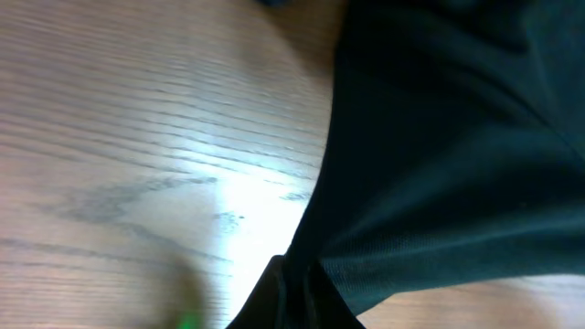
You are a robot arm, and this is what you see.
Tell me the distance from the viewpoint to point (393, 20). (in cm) roughly 18.5 cm
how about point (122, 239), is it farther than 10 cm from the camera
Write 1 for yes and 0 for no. 1
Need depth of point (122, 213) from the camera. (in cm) roughly 21.0 cm
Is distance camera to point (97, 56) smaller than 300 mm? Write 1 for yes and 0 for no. 1
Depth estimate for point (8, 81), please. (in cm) roughly 16.9 cm
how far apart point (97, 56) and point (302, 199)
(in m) roughly 0.159 m
